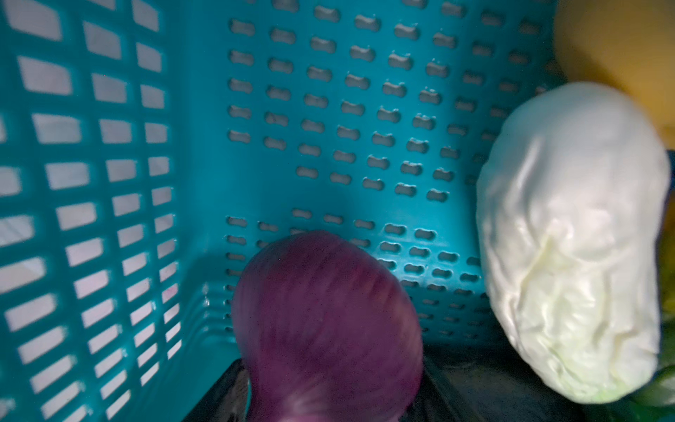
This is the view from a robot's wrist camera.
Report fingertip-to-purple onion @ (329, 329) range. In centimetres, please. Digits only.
3.5
